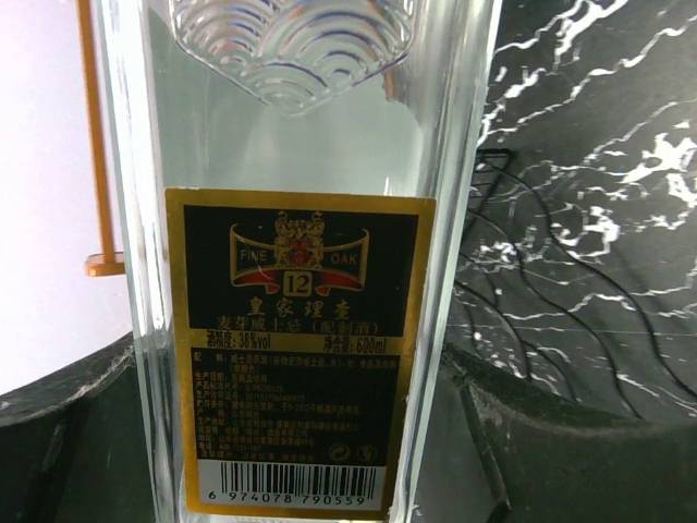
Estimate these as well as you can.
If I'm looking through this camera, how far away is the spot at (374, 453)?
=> About 3.8 in
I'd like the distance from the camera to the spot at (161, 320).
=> About 3.3 in
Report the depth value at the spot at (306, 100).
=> About 3.0 in
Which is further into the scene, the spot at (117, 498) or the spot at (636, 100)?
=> The spot at (636, 100)
